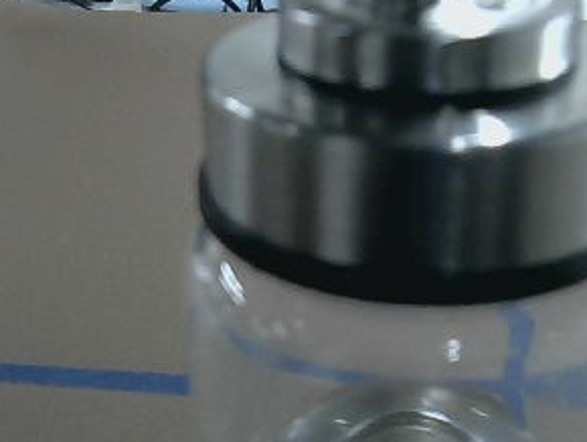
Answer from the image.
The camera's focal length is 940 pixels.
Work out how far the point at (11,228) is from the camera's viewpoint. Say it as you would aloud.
four hundred twelve millimetres
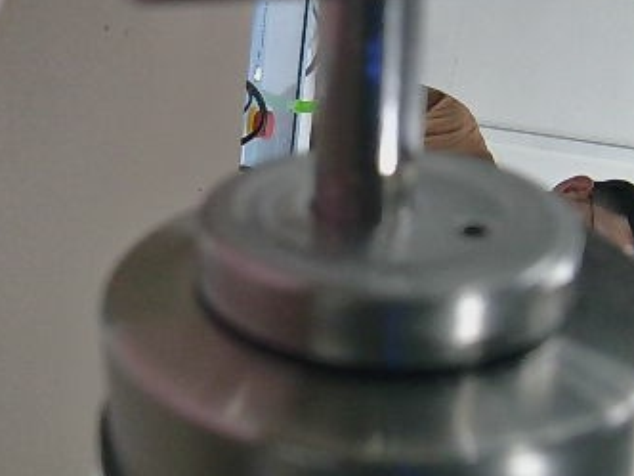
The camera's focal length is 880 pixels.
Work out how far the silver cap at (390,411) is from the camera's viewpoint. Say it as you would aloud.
one hundred sixty millimetres
